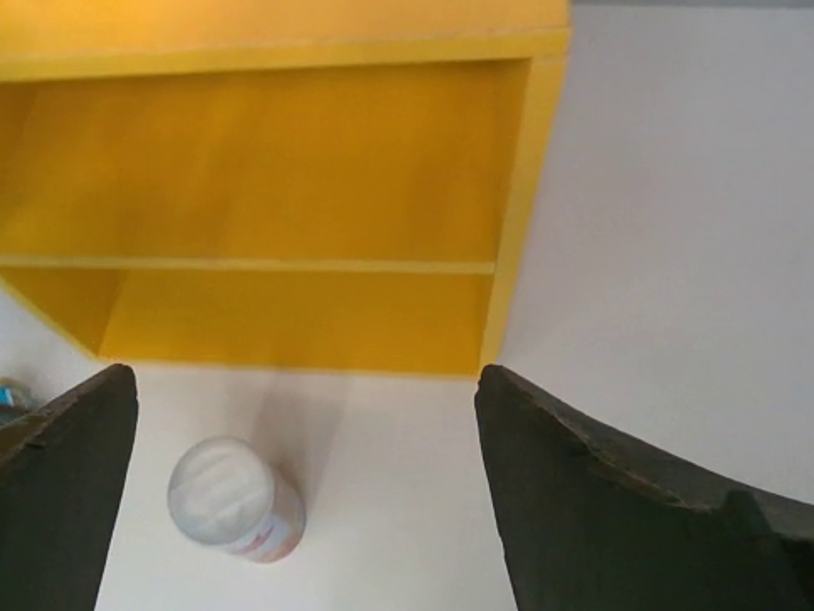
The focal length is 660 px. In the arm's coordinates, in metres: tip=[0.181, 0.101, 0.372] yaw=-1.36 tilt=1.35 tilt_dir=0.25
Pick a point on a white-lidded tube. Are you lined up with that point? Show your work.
White-lidded tube: at (234, 505)
Spot straight below the gripper: (381, 546)
Error right in the picture ≈ -0.081 m
Error up in the picture ≈ 0.012 m
Picture right, in the arm's axes = (cos(yaw), sin(yaw)) = (cos(-1.36), sin(-1.36)) = (0.209, -0.978)
Picture up, in the arm's axes = (-sin(yaw), cos(yaw)) = (0.978, 0.209)
Move = error right × picture right + error up × picture up = -0.081 × (0.209, -0.978) + 0.012 × (0.978, 0.209) = (-0.005, 0.082) m
Goal = tip + move = (0.181, 0.101) + (-0.005, 0.082) = (0.176, 0.183) m
Length of the move = √((-0.005)² + 0.082²) = 0.082 m
Lined up (within 0.02 m)? 0.082 ≥ 0.02, so no
